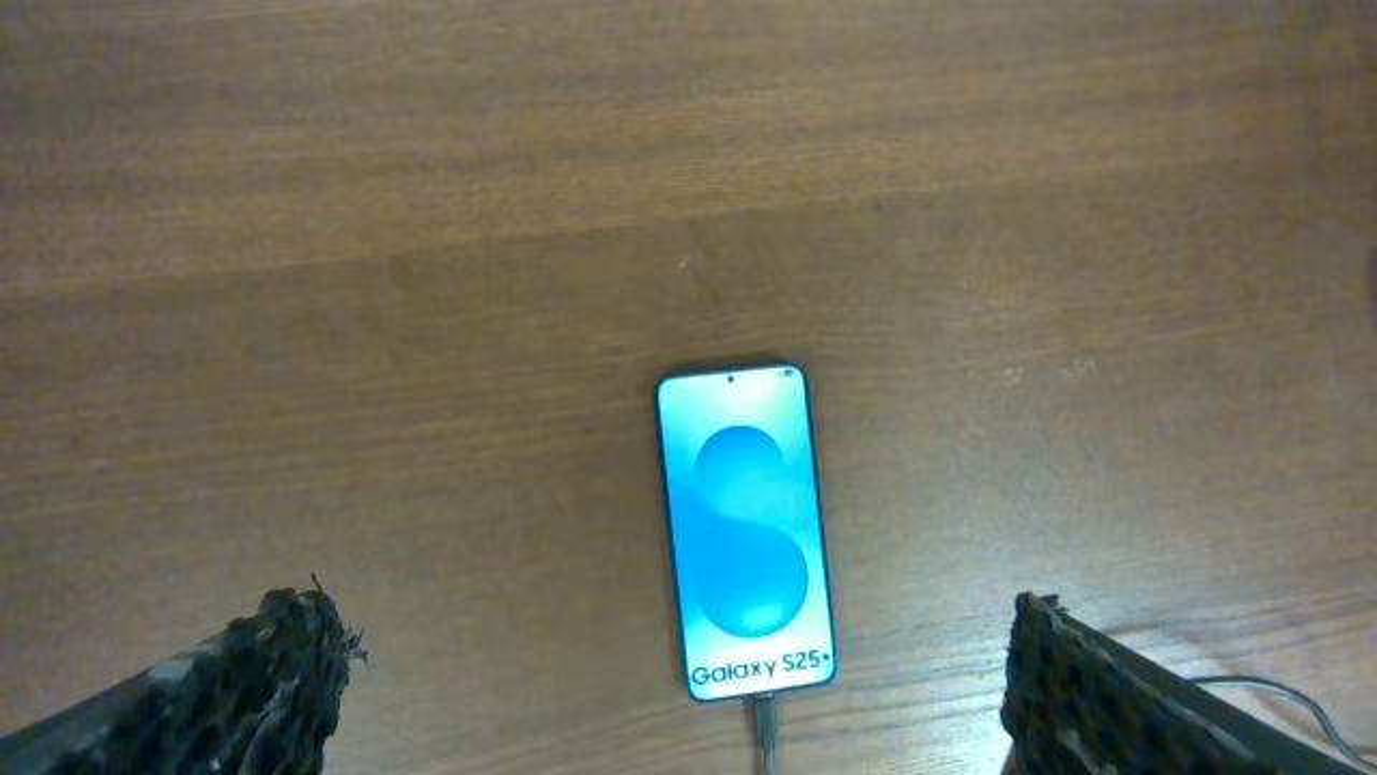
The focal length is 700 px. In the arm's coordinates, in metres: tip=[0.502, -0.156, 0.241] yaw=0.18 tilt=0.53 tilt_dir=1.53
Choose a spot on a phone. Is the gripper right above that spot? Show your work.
Phone: pixel (747, 550)
Where the gripper would land: (622, 489)
Offset right in the picture: about 0.061 m
Offset up in the picture: about -0.028 m
Picture right, in the arm's axes = (cos(yaw), sin(yaw)) = (cos(0.18), sin(0.18)) = (0.984, 0.179)
Picture up, in the arm's axes = (-sin(yaw), cos(yaw)) = (-0.179, 0.984)
Move = offset right * picture right + offset up * picture up = 0.061 * (0.984, 0.179) + (-0.028) * (-0.179, 0.984) = (0.065, -0.017) m
Goal = tip + move = (0.502, -0.156) + (0.065, -0.017) = (0.567, -0.173) m
Distance to move = sqrt(0.065^2 + (-0.017)^2) = 0.067 m
Lined up (within 0.02 m)? 0.067 >= 0.02, so no
